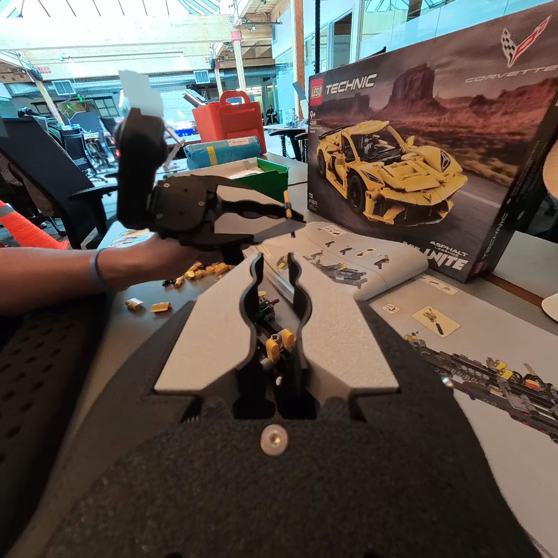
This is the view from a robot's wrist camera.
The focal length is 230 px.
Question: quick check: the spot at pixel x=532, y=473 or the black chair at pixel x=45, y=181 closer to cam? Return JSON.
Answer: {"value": "spot at pixel x=532, y=473"}

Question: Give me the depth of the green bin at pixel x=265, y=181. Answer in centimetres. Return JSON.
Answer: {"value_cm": 54.8}

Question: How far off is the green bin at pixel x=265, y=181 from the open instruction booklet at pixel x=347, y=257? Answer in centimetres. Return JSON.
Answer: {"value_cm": 29.4}

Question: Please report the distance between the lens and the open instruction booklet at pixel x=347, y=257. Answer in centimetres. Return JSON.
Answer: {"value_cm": 37.7}

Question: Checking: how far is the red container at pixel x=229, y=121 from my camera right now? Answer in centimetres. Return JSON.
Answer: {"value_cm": 126.2}

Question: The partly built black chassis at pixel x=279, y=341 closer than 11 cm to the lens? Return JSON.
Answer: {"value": false}

